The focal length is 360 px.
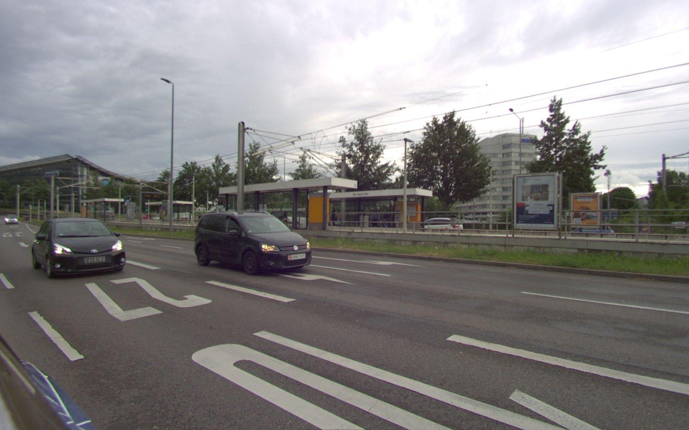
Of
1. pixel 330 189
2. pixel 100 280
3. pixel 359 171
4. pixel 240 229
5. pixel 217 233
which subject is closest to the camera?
pixel 100 280

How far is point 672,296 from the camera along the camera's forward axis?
6500 mm

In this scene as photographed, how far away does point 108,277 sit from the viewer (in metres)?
9.16

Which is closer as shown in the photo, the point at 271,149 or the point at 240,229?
the point at 240,229

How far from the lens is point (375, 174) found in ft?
152

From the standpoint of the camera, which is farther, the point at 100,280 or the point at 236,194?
the point at 236,194

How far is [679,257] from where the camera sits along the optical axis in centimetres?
965

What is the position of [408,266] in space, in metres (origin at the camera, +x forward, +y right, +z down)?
(10.63, 1.88, 1.46)

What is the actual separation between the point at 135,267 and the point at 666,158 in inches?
1897

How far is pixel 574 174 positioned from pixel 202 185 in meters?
56.5

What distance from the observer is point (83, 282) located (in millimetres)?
8431

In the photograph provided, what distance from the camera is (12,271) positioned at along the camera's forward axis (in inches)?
411

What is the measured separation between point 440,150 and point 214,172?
44.5 m

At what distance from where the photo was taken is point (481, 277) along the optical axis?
8.58 meters

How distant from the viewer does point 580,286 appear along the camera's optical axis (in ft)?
24.2

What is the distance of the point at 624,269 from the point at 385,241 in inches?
339

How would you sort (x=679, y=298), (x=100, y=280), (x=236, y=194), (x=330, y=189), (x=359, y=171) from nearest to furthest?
(x=679, y=298)
(x=100, y=280)
(x=330, y=189)
(x=236, y=194)
(x=359, y=171)

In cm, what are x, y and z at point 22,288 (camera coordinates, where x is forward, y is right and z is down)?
(769, -699, 156)

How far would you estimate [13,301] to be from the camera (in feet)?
21.4

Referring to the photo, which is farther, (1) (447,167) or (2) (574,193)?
(1) (447,167)

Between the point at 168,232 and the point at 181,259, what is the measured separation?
1894 cm

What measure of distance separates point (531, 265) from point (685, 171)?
52159 mm

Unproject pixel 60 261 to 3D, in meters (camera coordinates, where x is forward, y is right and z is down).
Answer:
(9.12, -7.30, 1.16)
